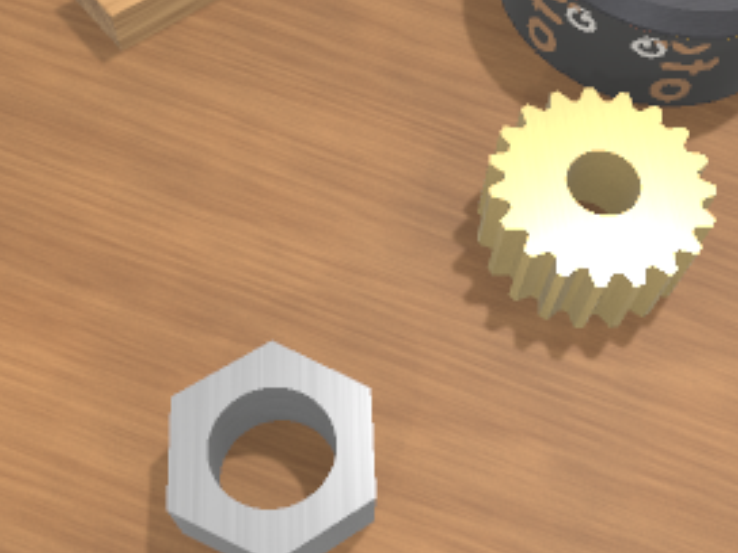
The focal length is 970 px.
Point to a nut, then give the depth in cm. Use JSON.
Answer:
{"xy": [248, 407], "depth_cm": 20.0}

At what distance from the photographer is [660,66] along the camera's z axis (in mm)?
234

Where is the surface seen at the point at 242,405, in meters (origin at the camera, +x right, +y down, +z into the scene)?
(-0.025, 0.026, 0.198)

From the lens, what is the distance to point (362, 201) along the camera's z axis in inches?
9.36

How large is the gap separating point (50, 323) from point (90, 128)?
0.05 m

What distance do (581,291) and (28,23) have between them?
15.5 centimetres

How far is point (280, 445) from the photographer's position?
0.21 m

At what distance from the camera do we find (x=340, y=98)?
25.1 centimetres

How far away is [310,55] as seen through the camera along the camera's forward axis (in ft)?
0.84

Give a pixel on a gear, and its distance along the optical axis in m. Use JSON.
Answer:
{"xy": [606, 177], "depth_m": 0.228}

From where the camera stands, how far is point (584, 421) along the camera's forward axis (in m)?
0.21

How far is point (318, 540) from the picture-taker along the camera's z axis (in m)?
0.19

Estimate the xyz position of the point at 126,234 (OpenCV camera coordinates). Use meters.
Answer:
(-0.055, -0.009, 0.232)

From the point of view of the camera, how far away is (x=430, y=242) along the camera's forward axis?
233 mm
